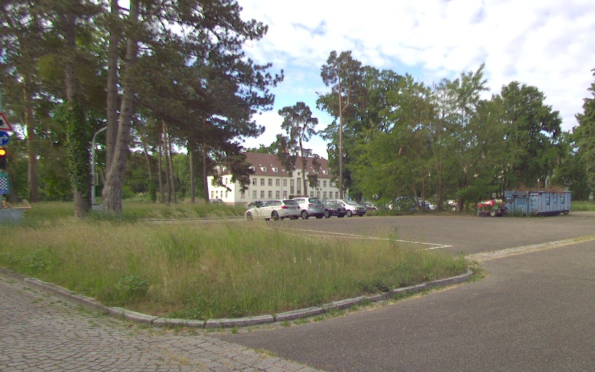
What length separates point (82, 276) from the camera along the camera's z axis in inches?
374

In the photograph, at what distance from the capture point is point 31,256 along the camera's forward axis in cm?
1192

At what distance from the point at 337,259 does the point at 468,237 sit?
10068 mm

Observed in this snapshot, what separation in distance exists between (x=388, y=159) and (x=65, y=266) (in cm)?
3060

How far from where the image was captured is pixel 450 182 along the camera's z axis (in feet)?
110

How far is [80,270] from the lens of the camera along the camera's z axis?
31.9ft

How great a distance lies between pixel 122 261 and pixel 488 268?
7154mm

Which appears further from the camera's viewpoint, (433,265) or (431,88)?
(431,88)

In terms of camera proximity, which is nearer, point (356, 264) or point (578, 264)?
point (356, 264)

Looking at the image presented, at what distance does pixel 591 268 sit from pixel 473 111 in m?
26.5

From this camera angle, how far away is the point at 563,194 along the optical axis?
118ft

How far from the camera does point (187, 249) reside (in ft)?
34.3

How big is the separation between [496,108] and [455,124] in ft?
13.9

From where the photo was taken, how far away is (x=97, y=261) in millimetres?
9914

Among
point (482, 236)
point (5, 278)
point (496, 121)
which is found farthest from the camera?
point (496, 121)

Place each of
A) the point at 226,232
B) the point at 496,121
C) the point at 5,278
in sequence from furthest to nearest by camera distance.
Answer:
the point at 496,121 > the point at 5,278 > the point at 226,232

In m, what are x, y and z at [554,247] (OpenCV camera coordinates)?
(7.61, 1.78, 14.30)

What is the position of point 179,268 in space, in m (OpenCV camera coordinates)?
(-2.18, 1.52, 10.06)

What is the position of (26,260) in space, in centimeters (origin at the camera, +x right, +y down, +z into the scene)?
(-566, 154, 1171)

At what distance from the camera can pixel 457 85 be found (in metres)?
35.0

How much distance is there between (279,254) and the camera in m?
8.08

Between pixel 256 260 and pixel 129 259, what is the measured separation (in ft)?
6.54

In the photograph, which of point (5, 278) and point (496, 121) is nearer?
point (5, 278)
